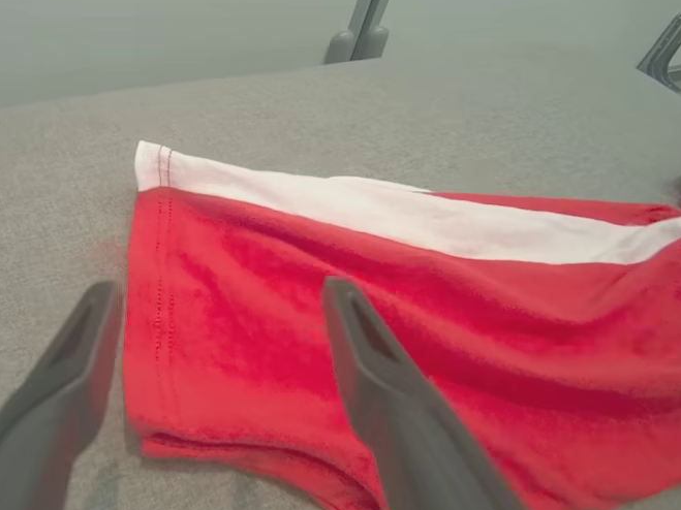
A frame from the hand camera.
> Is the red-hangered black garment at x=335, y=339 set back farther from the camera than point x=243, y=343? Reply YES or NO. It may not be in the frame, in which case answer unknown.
unknown
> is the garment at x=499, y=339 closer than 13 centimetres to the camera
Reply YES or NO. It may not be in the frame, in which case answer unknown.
NO
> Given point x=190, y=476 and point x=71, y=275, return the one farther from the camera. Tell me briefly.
Seen from the camera, of point x=190, y=476 and point x=71, y=275 the further one is point x=71, y=275.
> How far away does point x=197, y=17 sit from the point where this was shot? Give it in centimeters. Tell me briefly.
In this image, the depth of point x=197, y=17 is roughly 61.1 centimetres.
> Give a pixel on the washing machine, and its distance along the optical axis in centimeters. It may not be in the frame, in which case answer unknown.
unknown
